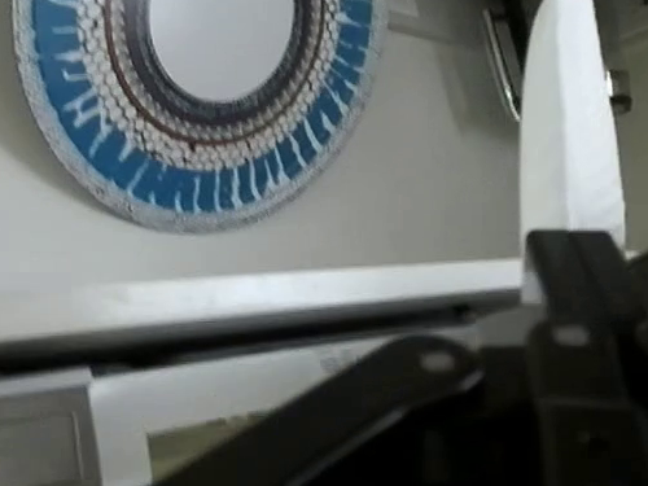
Prompt: the depth at the spot at <432, 169> (cm)? No need to be exact. Answer in a sentence.
Response: In camera coordinates, the spot at <432, 169> has a depth of 121 cm.

Prompt: What's the depth of the spot at <182, 104> in this frame (cm)? No need to be exact. Answer in a sentence.
Response: From the lens, the spot at <182, 104> is about 88 cm away.

Prompt: Please compute the straight-line distance between the spot at <335, 101> and the spot at <469, 175>. I need it in cm. No need to be exact. Answer in a sentence.
Response: The spot at <335, 101> and the spot at <469, 175> are 32 cm apart.

Prompt: Depth estimate for the spot at <443, 213>, please. I need it in cm. No need to be exact. Answer in a sentence.
Response: The z-distance from the camera to the spot at <443, 213> is 120 cm.

Prompt: What distance separates the spot at <634, 79> from the camera (cm)? No need to be exact. Answer in a sentence.
Response: The spot at <634, 79> sits 144 cm from the camera.

